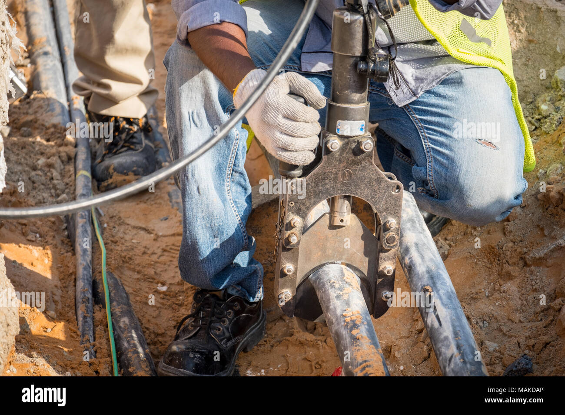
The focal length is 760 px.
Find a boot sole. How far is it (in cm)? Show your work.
Location: (242, 346)
Edge pixels: (159, 375), (265, 331)
Apparent size = √((265 - 159)² + (375 - 331)²) = 115 px
Real size ≈ 20.0 cm
Distance = focal length · real size / apparent size = 760 · 20.0 / 115 = 132.2 cm
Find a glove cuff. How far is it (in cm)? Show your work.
Location: (247, 86)
Edge pixels: (233, 103), (260, 69)
Apparent size = √((260 - 233)² + (103 - 69)²) = 43 px
Real size ≈ 6.1 cm
Distance = focal length · real size / apparent size = 760 · 6.1 / 43 = 107.8 cm
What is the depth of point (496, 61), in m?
1.23
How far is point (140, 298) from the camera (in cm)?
142.8
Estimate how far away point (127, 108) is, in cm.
174.7
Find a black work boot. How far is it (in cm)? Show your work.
Location: (213, 336)
Edge pixels: (160, 375), (259, 301)
Apparent size = √((259 - 160)² + (375 - 301)²) = 124 px
Real size ≈ 21.0 cm
Distance = focal length · real size / apparent size = 760 · 21.0 / 124 = 128.7 cm
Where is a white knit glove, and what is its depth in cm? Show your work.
Location: (283, 115)
Edge pixels: (256, 69), (311, 160)
Apparent size = √((311 - 256)² + (160 - 69)²) = 106 px
Real size ≈ 14.3 cm
Distance = focal length · real size / apparent size = 760 · 14.3 / 106 = 102.5 cm
